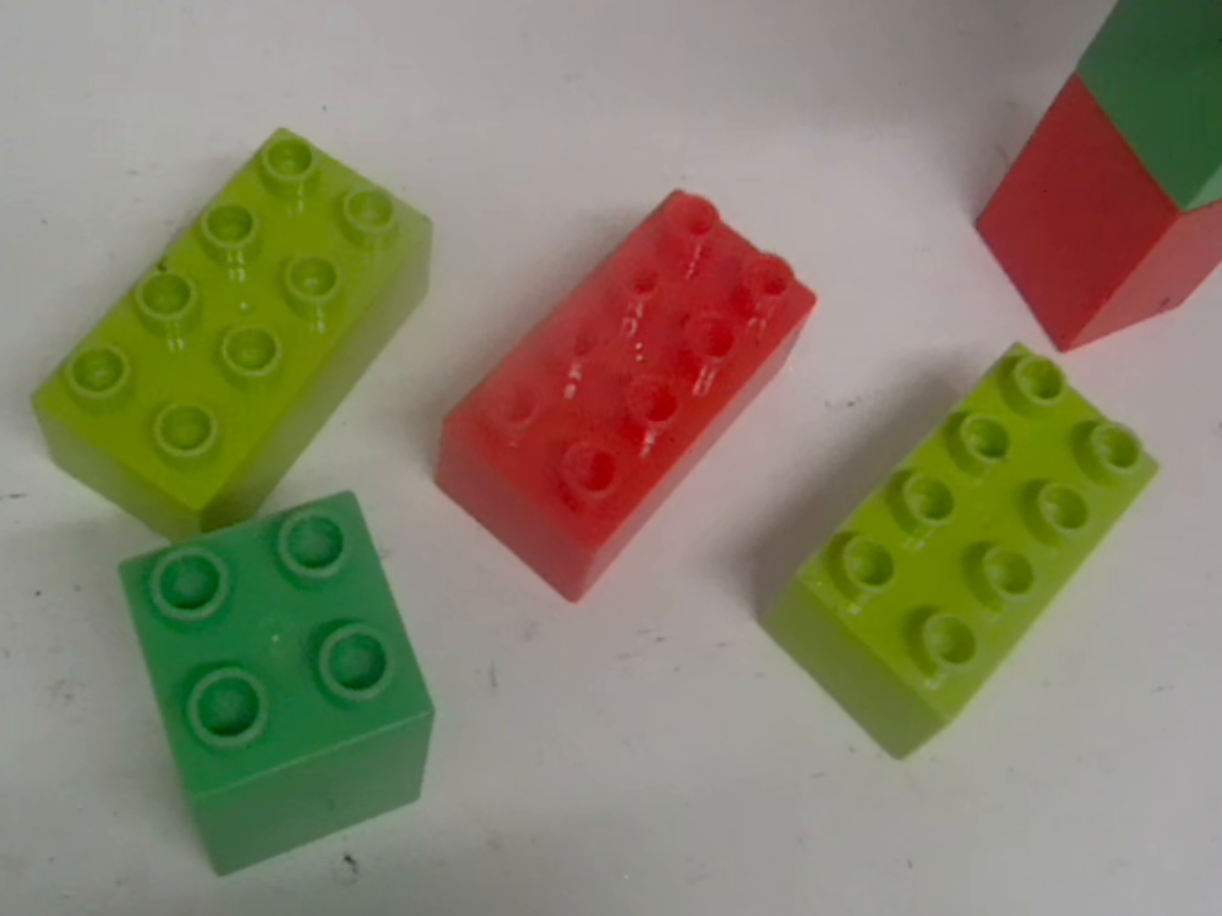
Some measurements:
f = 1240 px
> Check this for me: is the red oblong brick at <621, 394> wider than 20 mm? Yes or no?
Yes
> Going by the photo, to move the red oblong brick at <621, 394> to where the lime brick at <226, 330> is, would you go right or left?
left
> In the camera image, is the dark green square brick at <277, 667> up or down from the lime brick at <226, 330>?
down
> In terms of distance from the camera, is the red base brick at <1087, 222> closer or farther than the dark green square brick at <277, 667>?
farther
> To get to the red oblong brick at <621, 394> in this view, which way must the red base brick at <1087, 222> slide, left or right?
left
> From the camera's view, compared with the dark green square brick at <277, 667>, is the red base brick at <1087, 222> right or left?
right
